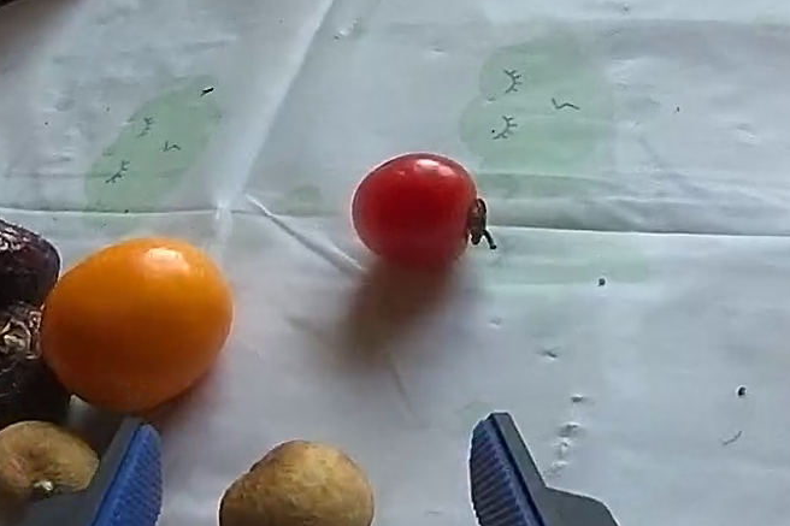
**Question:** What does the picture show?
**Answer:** A gripper's two blue-and-dark jaws over a pale, creased sheet with a shiny red fruit, a shiny orange fruit, tan round items and dark wrinkled items on it.

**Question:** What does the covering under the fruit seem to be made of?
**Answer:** It looks like thin plastic sheeting.

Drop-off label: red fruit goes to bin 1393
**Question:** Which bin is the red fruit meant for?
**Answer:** Bin 1393

**Question:** Tell me how wide the red tomato at (414,211) is. Use a full sentence.
**Answer:** The red tomato at (414,211) is roughly 3.0 cm across.

**Question:** The red tomato at (414,211) or the brown round fruit at (296,509): which one is nearer the camera? Use a full sentence.
**Answer:** Looking at the red tomato at (414,211) and the brown round fruit at (296,509), what sits nearer the lens is the brown round fruit.

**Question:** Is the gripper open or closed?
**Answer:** Open

